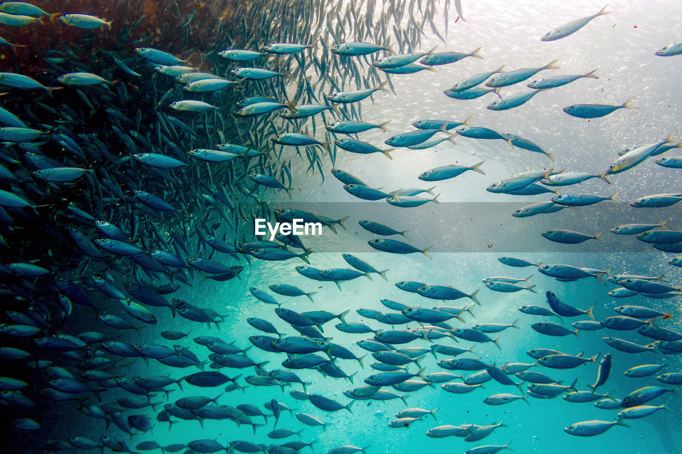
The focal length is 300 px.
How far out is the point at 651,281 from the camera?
4.36 metres

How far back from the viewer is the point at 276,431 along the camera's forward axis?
674 cm

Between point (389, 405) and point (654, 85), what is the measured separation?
1063 inches

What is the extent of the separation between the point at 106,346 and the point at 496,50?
36.2ft

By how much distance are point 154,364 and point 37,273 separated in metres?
13.9

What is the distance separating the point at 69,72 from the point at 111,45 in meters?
0.74

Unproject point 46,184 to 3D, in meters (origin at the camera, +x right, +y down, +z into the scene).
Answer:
(-4.23, -0.61, 4.38)

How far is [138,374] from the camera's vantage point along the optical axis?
12062mm

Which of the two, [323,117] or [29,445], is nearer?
[323,117]

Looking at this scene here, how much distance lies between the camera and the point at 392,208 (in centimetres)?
1405

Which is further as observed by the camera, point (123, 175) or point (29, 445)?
point (29, 445)

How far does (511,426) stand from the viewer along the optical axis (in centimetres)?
3139

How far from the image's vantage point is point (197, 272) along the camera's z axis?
10578 mm

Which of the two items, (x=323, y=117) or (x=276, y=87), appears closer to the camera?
(x=323, y=117)

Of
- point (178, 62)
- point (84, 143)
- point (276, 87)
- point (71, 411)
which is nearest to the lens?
point (178, 62)

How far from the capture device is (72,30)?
4305 millimetres

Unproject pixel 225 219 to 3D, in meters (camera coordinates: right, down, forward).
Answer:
(-1.80, -0.12, 4.76)

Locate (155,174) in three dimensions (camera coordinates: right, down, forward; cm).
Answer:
(-283, -80, 465)

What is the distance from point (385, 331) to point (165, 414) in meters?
4.57

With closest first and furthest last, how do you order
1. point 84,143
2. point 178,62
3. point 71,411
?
point 178,62
point 84,143
point 71,411

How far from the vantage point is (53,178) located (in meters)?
3.40

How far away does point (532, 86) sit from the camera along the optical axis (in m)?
3.76

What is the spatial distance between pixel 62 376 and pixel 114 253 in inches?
107
